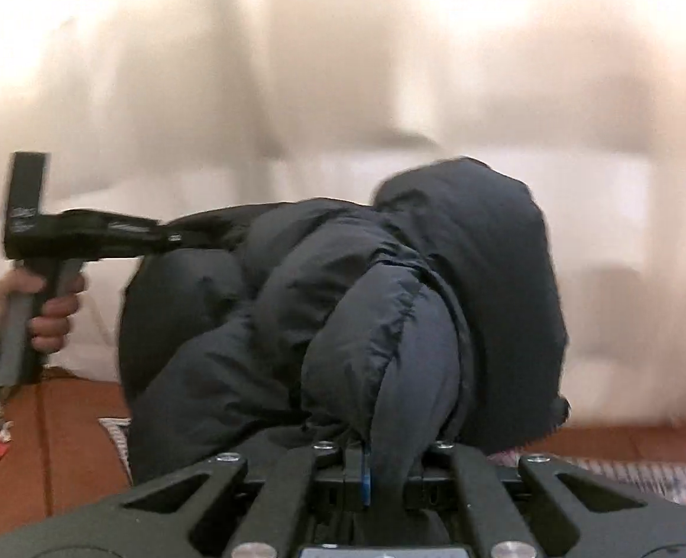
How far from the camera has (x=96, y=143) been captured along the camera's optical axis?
0.707 meters

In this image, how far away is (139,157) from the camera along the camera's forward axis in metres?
0.702

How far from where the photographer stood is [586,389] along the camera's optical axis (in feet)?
2.196

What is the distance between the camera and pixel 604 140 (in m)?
0.506

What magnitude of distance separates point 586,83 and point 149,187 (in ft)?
2.286

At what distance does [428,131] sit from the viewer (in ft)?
1.880

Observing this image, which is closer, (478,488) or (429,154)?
(478,488)

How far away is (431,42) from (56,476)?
100.2 cm

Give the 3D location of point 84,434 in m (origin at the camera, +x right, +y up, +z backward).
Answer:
(-0.583, -0.330, -0.836)

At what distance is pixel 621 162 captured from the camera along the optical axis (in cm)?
51.1

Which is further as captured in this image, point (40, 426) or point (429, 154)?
point (40, 426)

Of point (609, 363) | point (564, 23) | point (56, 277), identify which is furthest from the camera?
point (609, 363)

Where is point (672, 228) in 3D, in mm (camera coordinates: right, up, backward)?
(475, 86, -522)

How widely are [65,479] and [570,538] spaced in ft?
3.091

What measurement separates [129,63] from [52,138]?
25.2 centimetres

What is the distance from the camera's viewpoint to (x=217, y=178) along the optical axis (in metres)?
0.687

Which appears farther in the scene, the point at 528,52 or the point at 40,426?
the point at 40,426

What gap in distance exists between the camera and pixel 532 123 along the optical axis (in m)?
0.528

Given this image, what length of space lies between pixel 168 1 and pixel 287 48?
227 millimetres

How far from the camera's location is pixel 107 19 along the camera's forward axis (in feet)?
1.957

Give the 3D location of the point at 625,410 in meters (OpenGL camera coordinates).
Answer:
(0.508, -0.227, -0.665)

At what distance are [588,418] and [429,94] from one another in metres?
0.607

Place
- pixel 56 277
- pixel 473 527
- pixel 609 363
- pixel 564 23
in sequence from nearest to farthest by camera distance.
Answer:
1. pixel 473 527
2. pixel 56 277
3. pixel 564 23
4. pixel 609 363
